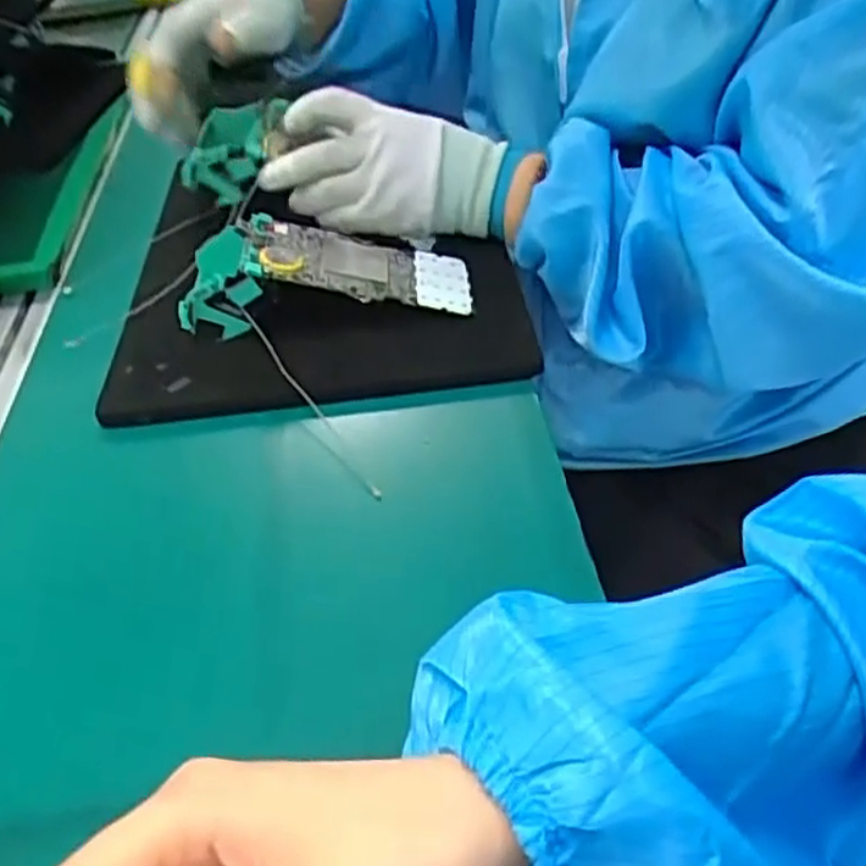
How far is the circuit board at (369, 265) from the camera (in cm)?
51.7
